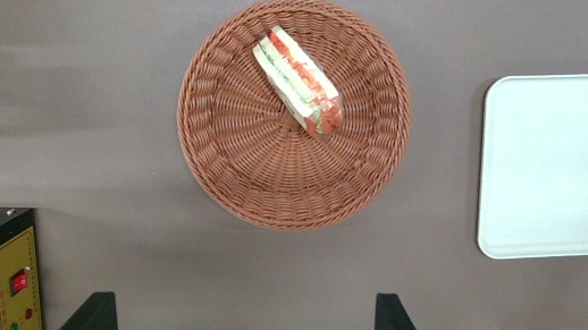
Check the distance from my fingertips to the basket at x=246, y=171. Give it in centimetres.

44.8 cm.

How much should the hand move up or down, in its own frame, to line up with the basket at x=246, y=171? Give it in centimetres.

Down by 3.9 cm.

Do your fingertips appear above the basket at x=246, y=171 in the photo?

No.

